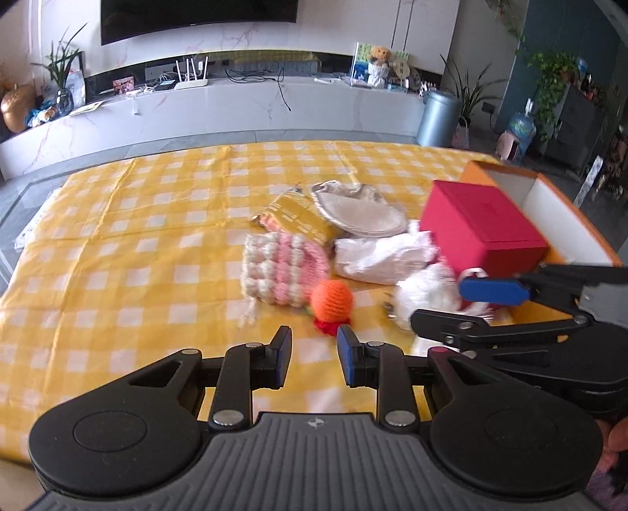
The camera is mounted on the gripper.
Q1. Which image direction, right or left, takes a centred tool away from the open orange box at column 549, row 204?
A1. left

Q2. Suppose the lens faces south horizontally: is the open orange box at column 549, row 204 more to the west or east of the image centre?
A2. west

